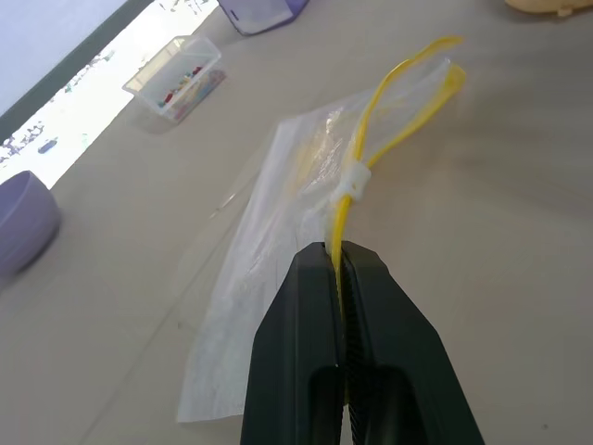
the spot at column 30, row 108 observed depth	607 mm
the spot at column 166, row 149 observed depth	387 mm
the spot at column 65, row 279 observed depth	339 mm
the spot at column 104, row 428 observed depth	212 mm
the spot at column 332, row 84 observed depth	293 mm
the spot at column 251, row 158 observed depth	293 mm
